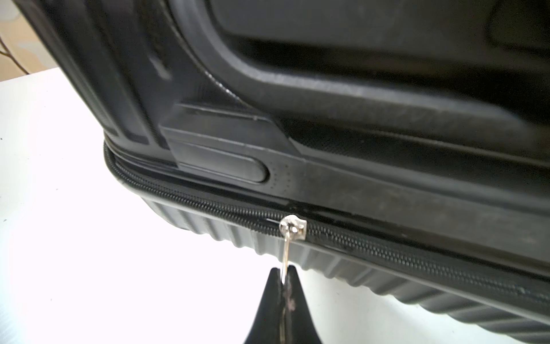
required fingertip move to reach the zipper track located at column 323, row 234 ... Right by 0.02 m, then up by 0.02 m, then forward by 0.01 m.
